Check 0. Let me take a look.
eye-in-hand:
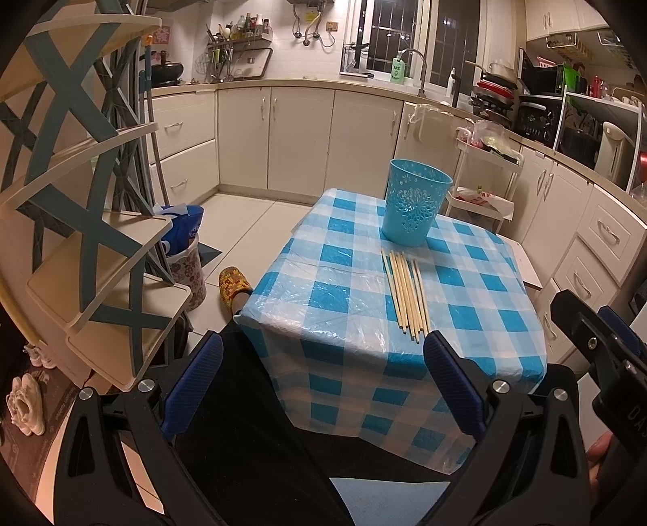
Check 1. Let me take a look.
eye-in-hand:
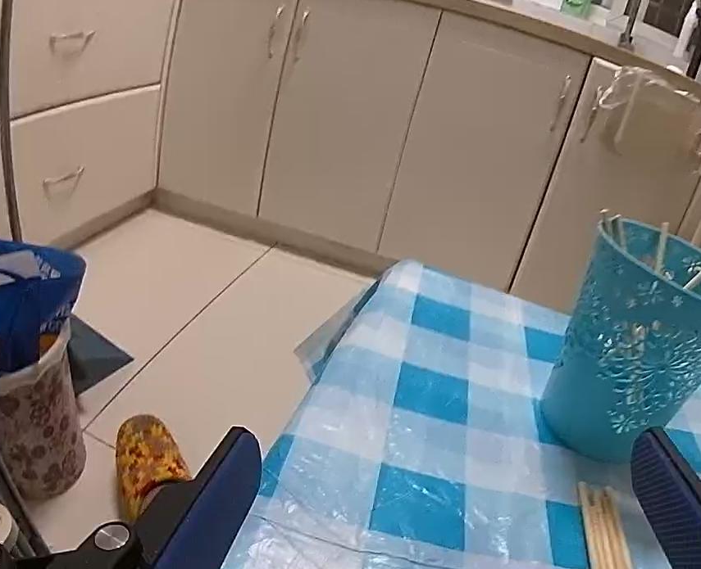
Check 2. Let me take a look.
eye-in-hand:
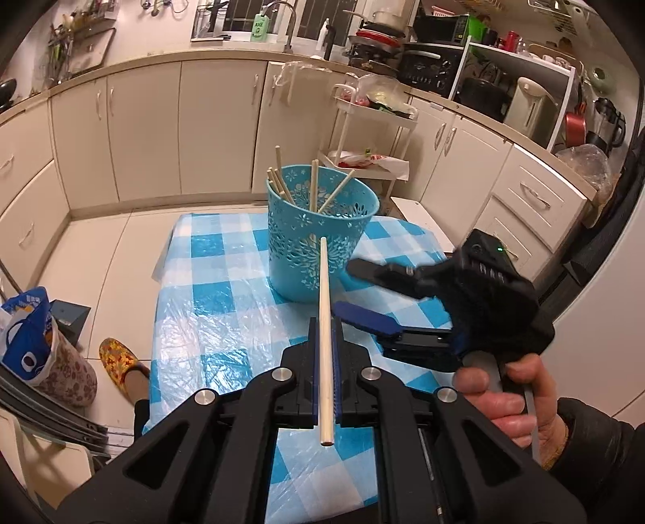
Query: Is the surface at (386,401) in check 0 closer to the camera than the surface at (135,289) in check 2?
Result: yes
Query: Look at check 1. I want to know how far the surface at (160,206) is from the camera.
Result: approximately 1560mm
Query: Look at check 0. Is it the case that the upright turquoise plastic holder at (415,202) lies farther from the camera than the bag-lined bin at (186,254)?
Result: no
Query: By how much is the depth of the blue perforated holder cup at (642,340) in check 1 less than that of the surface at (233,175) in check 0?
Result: 1276mm
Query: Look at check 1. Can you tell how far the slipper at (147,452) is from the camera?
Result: approximately 663mm
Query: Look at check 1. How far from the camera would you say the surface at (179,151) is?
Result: approximately 1457mm
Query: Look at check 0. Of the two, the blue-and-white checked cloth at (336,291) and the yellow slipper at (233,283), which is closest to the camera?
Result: the blue-and-white checked cloth
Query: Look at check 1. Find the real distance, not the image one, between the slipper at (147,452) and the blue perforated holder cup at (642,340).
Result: approximately 649mm
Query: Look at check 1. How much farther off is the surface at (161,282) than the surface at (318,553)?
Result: approximately 1001mm
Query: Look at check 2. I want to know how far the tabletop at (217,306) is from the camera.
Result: approximately 319mm
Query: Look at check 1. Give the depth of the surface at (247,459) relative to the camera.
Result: approximately 113mm
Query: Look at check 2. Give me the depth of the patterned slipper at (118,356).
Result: approximately 471mm
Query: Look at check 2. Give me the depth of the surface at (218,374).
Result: approximately 250mm
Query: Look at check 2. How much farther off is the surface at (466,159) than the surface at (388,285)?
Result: approximately 683mm
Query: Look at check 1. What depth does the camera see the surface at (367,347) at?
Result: approximately 418mm
